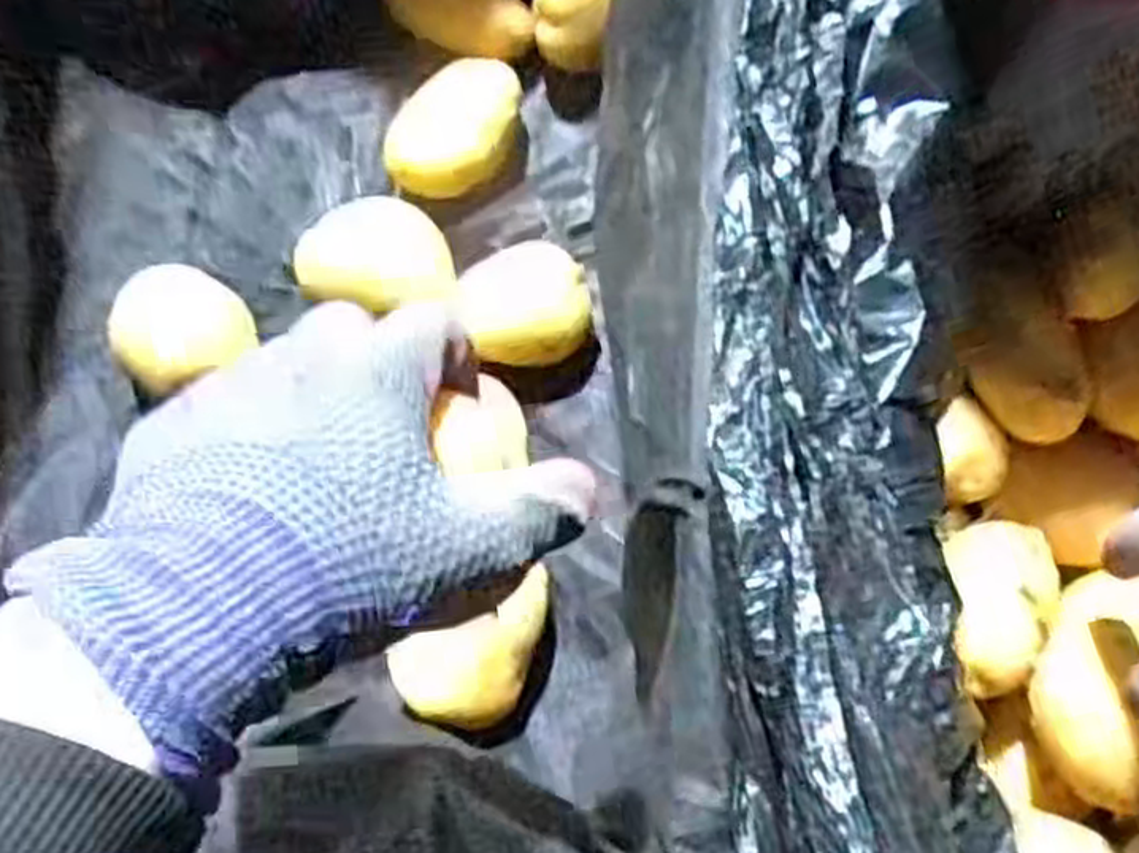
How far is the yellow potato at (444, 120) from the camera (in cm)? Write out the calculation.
Edges: (454, 60), (454, 198)
Actual size ≈ 7.5 cm
Size in pixels = 198 - 60 = 138 px
Focal length ≈ 1170 px
Depth = focal length * actual size / size in pixels = 1170 * 7.5 / 138 = 63.6 cm
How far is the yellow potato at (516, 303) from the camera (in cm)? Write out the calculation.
Edges: (457, 303), (592, 303)
Actual size ≈ 6.9 cm
Size in pixels = 592 - 457 = 135 px
Depth = focal length * actual size / size in pixels = 1170 * 6.9 / 135 = 59.8 cm
